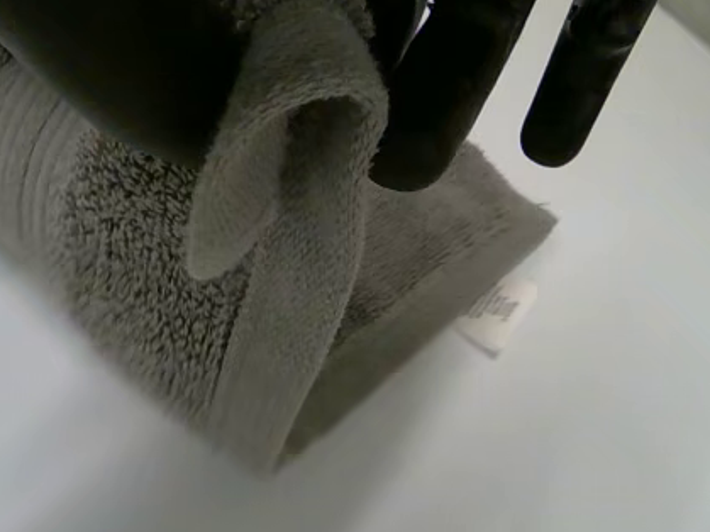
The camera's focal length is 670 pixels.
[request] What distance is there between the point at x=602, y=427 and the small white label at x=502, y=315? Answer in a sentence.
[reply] It comes to 0.060 m.
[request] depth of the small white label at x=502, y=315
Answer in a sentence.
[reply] I'd estimate 0.295 m.
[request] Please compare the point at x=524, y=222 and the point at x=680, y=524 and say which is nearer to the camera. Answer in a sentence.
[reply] That's the point at x=680, y=524.
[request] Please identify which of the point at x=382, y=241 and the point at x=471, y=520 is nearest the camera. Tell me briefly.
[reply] The point at x=471, y=520, it seems.
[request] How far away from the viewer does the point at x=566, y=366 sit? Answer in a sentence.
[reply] Its depth is about 0.294 m.
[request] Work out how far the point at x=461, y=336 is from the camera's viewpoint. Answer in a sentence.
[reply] The camera is 0.279 m from the point at x=461, y=336.
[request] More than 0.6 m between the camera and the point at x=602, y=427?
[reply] No.
